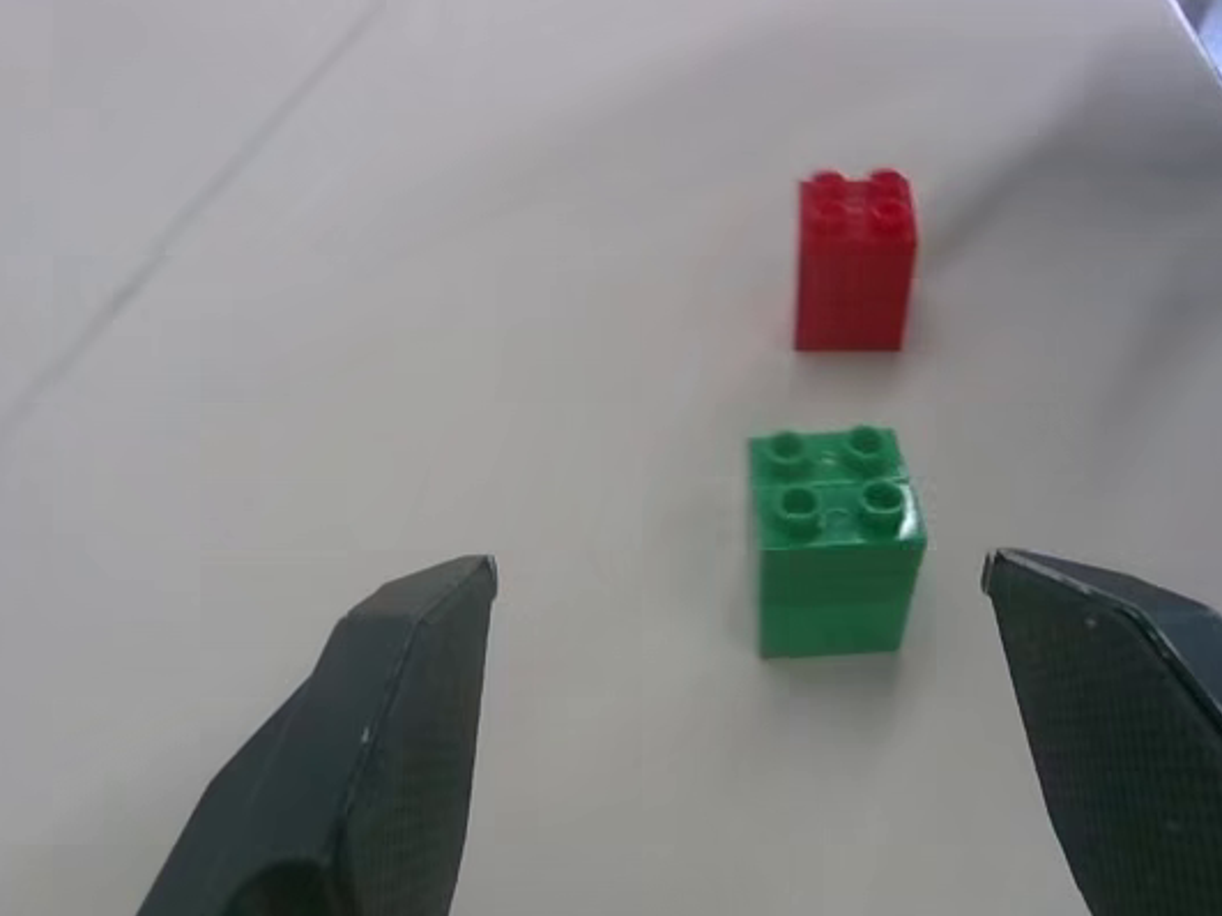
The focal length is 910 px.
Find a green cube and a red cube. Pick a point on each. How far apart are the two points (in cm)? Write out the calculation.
Green cube: at (836, 537), depth ≈ 17.0 cm
Red cube: at (859, 261), depth ≈ 23.4 cm
Offset across the image ≈ 7.3 cm
Depth offset = 23.4 - 17.0 = 6.4 cm
Distance = √(offset across the image² + depth offset²) = √(7.3² + 6.4²) = 9.7 cm
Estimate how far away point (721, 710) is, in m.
0.187
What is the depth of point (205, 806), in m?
0.061
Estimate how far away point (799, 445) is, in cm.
18.5
